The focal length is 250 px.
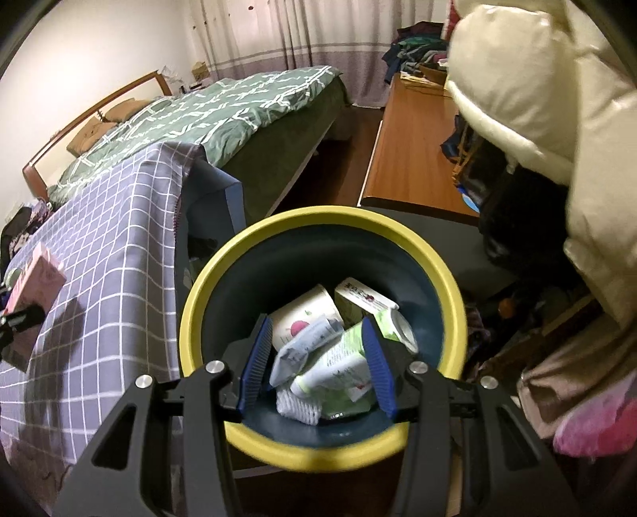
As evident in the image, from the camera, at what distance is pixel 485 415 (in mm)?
48

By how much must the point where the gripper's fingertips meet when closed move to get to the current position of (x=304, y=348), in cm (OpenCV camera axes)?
(-1.3, 5.4, 11.3)

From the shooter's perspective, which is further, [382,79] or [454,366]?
[382,79]

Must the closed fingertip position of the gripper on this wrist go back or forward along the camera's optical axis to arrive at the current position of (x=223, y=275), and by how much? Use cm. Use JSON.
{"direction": "forward", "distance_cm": 9.6}

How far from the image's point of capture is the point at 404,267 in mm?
230

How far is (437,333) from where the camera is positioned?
0.18m

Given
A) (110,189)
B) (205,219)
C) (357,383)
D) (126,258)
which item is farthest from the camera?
(205,219)

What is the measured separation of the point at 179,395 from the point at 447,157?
65.9 cm

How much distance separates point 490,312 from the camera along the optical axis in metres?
0.46

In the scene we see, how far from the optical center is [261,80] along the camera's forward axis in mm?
1371

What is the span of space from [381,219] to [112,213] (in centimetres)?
32.5

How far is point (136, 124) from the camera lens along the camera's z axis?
1403 millimetres

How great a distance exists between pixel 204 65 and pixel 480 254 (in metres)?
3.56

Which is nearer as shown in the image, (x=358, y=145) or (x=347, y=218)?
(x=347, y=218)

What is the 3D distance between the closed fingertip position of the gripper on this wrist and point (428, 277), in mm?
123

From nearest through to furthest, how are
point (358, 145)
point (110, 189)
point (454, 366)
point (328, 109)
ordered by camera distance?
point (454, 366)
point (110, 189)
point (328, 109)
point (358, 145)

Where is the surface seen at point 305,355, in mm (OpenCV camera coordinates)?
(-11, 99, 243)

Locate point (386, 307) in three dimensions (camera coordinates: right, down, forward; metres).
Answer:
(0.077, 0.051, 0.258)

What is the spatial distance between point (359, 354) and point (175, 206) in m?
0.28

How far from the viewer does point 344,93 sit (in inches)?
62.81

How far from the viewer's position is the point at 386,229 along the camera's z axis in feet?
0.74

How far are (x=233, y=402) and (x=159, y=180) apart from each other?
0.31 meters

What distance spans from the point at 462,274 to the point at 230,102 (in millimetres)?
1336

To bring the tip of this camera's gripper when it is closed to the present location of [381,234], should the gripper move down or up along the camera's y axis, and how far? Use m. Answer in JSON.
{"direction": "up", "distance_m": 0.063}

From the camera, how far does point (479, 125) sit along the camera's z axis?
15.6 cm

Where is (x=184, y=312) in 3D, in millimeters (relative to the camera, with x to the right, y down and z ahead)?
(-114, 45, 187)

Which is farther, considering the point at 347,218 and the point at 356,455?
the point at 347,218
